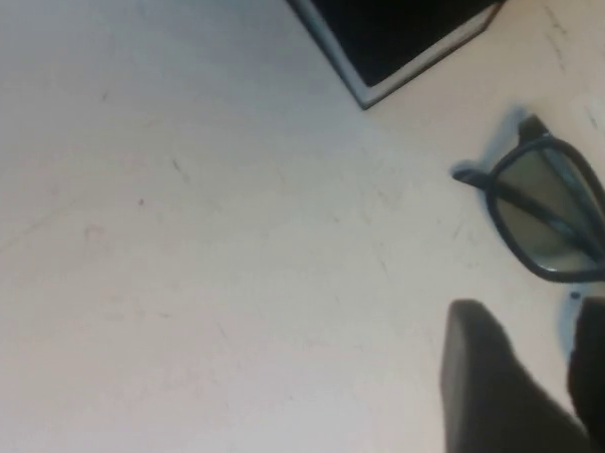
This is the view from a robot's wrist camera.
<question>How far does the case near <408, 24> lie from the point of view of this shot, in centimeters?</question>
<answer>about 25.0 cm</answer>
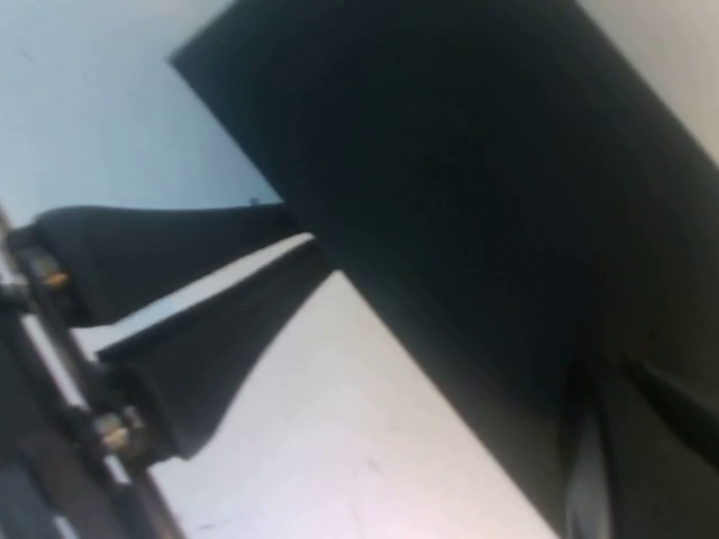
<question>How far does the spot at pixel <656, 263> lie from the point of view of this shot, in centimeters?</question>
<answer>about 14.9 cm</answer>
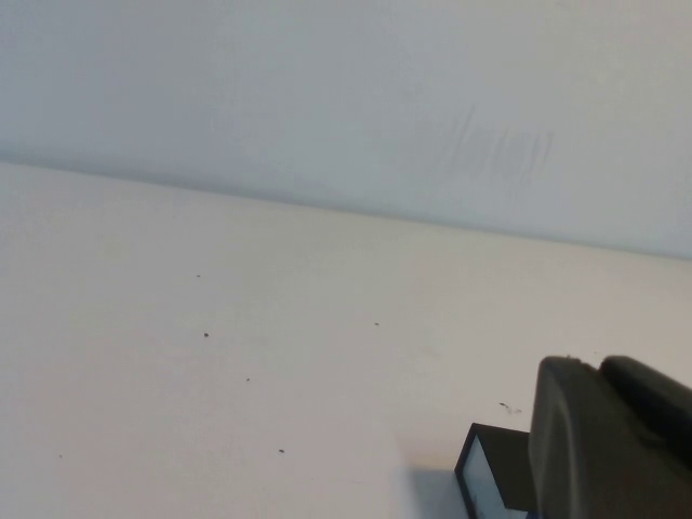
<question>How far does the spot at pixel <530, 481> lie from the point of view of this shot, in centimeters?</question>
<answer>about 33.4 cm</answer>
